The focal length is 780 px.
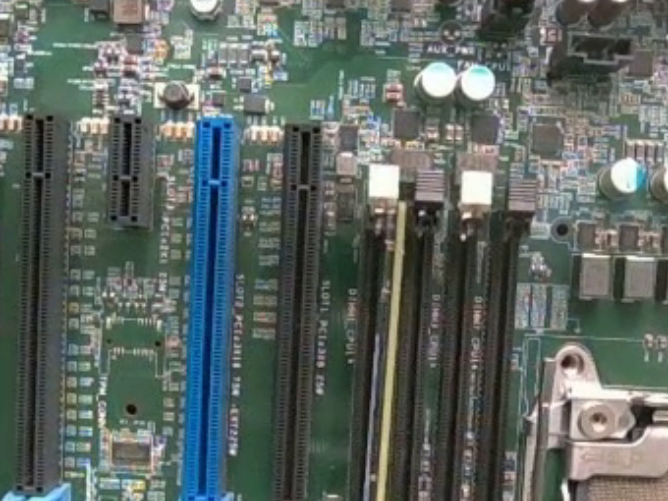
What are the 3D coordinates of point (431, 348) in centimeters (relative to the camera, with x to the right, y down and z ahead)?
(2.3, 2.4, 18.6)

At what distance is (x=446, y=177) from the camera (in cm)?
18.9

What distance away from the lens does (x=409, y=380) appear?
0.18m

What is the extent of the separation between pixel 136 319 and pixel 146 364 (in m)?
0.01

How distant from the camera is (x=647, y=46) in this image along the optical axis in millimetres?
190

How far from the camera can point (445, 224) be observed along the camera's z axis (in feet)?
0.61

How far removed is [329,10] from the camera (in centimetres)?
19.0

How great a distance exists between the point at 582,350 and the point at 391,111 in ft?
0.24

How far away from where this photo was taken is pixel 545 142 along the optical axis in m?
0.19

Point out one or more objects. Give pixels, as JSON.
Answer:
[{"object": "ram", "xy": [389, 403]}]

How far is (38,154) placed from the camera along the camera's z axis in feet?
0.60

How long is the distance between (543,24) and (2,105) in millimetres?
132

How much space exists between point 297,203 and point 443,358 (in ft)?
0.17

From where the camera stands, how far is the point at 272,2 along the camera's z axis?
190mm

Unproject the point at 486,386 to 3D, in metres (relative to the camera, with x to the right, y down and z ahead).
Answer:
(0.037, 0.033, 0.185)
